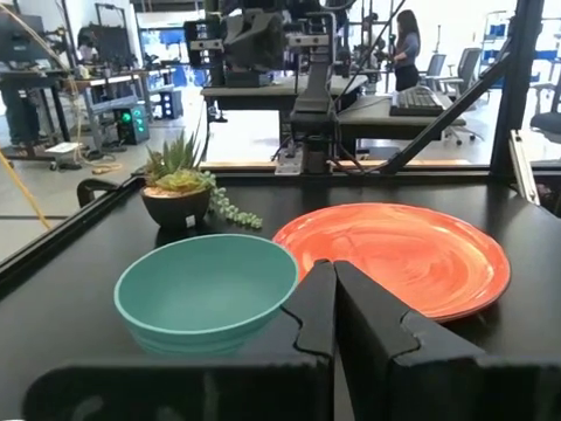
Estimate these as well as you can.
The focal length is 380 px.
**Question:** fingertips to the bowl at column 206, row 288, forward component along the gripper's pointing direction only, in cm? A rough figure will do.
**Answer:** 23 centimetres

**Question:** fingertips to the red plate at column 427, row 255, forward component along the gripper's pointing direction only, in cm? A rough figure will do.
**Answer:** 32 centimetres

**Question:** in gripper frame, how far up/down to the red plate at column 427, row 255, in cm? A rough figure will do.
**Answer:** 15 centimetres down

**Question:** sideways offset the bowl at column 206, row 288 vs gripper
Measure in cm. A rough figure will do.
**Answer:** 11 centimetres to the left

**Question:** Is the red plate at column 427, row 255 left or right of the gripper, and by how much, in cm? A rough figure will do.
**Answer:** 14 centimetres to the right

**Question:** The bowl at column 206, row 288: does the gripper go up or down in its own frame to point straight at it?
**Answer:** down

